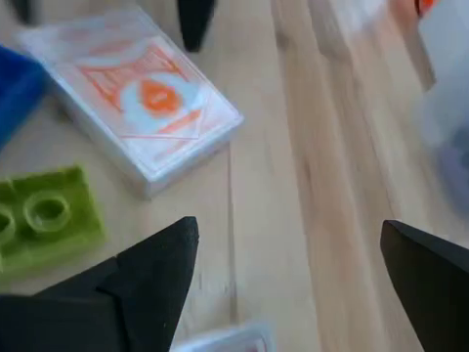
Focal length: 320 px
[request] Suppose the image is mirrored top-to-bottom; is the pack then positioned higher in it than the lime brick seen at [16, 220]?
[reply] no
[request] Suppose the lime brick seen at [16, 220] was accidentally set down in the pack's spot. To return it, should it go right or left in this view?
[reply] left
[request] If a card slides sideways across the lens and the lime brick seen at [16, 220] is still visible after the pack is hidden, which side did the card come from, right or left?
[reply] right
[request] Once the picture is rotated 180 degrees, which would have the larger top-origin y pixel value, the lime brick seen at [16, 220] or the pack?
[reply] the pack
